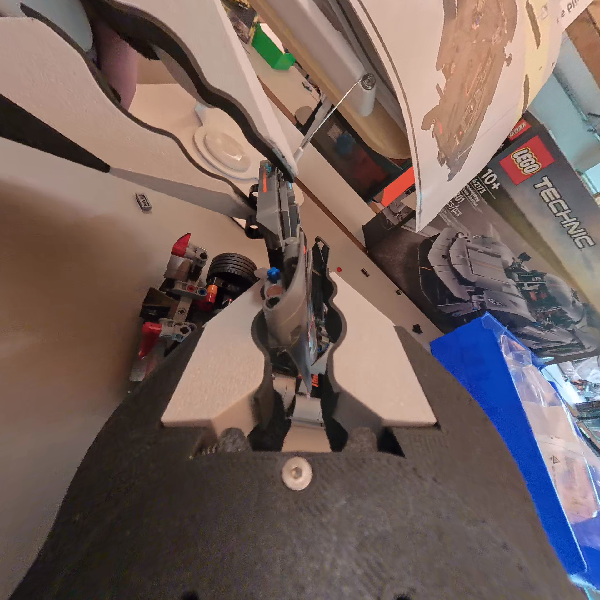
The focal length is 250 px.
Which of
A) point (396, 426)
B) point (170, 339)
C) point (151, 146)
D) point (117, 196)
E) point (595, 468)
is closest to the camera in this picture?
point (396, 426)

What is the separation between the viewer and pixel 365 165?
1130mm

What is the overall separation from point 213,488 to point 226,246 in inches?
9.91

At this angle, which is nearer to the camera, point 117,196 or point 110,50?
point 110,50

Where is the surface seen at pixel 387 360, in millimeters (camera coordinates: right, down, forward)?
(28, 19, 80)

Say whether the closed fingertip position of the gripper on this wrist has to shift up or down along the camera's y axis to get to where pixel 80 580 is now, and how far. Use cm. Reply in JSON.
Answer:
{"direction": "down", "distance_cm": 5.6}

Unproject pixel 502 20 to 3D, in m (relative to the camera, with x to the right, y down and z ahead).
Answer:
(0.169, -0.232, 0.209)

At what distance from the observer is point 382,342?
0.284ft

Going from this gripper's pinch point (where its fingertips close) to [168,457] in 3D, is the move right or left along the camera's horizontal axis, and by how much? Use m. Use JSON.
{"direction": "left", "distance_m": 0.029}

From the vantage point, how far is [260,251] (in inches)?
11.82

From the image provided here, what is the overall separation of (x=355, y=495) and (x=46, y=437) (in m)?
0.177

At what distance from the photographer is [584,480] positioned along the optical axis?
0.274 metres

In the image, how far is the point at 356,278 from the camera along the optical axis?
0.401m

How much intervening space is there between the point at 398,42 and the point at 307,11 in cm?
7.1

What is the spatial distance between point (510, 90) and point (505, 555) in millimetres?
360

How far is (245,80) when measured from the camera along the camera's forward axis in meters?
0.097

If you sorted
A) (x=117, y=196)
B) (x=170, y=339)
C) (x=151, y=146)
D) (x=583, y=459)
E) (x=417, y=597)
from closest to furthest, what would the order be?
(x=417, y=597) → (x=151, y=146) → (x=170, y=339) → (x=117, y=196) → (x=583, y=459)

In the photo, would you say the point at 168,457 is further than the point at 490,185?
No

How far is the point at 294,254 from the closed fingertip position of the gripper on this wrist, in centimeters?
5.3

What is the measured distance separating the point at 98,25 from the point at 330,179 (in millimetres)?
452

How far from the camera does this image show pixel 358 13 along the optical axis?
0.172 meters

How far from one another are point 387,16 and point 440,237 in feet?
0.964

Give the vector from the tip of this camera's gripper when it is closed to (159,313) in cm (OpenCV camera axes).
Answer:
(-9.2, 2.4, 1.3)

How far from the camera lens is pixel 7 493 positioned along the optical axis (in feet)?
0.397

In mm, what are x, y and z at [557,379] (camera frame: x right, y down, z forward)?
(2285, 702, 2230)

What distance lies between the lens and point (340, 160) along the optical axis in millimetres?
1169

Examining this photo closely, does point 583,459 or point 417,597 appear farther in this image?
point 583,459
